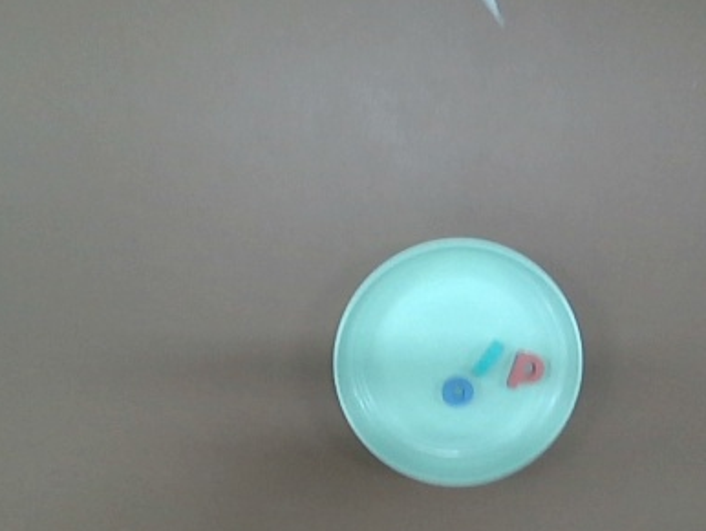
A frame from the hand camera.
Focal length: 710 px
### check: width of the green plate located at (458, 348) < 40 centimeters? (yes/no)
yes

